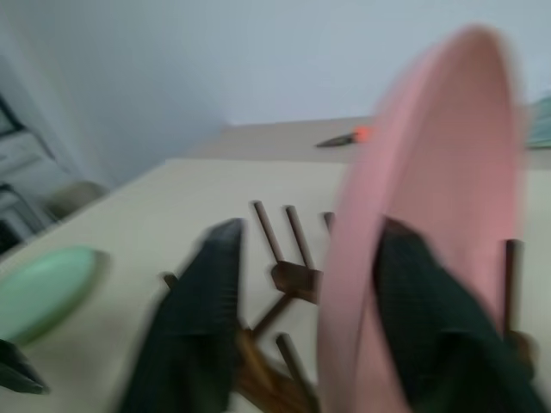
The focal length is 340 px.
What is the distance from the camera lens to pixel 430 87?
0.09m

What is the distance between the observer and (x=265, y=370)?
224mm

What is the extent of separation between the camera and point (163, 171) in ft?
2.61

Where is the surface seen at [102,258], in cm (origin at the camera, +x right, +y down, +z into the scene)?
(-24.0, 7.5, 48.4)

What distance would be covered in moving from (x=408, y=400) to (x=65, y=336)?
396 millimetres

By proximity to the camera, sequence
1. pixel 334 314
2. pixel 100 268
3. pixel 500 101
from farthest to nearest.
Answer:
pixel 100 268, pixel 500 101, pixel 334 314

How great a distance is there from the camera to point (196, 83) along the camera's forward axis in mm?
881

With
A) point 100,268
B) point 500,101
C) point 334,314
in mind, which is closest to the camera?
point 334,314

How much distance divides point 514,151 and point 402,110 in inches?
4.80

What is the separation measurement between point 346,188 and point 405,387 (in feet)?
0.15

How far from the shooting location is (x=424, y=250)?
0.07 metres

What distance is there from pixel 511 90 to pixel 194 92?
0.86 meters

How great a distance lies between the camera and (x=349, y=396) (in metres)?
0.08

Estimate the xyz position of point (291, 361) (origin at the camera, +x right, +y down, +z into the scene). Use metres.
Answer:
(0.011, 0.087, 0.190)

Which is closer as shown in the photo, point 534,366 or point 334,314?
point 334,314

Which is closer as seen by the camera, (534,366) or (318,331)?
(318,331)

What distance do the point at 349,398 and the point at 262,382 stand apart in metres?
0.17

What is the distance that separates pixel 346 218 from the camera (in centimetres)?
8.2

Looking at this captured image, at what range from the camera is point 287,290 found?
0.31 meters

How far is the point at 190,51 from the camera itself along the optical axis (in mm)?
832

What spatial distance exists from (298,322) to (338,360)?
0.22 m

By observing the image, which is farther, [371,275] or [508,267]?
[508,267]

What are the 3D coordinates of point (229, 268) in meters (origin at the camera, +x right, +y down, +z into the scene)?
(-0.009, 0.014, 0.077)
